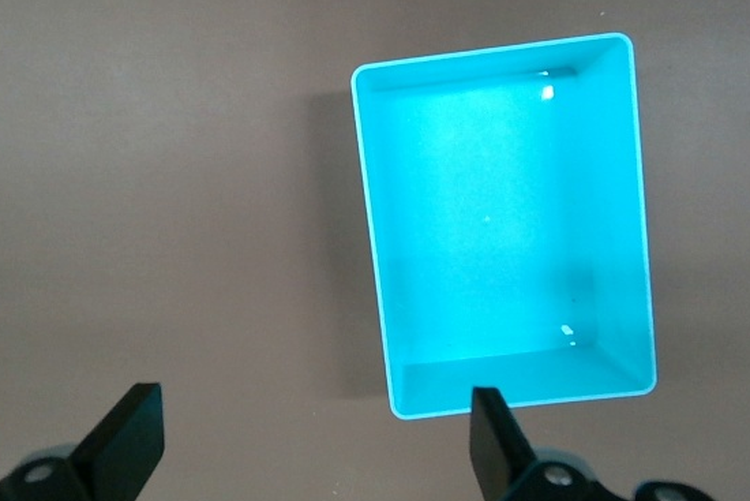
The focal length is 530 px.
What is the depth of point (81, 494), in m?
0.104
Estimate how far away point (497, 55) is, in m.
0.458
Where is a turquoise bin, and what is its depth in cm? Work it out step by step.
Location: (378, 243)
Opposite edges: (489, 48), (529, 406)
Apparent size = √((529 − 489)² + (406 − 48)²) = 360 px
True size ≈ 31.9 cm
Distance = focal length × true size / apparent size = 530 × 31.9 / 360 = 47.0 cm
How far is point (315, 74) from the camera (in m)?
0.553
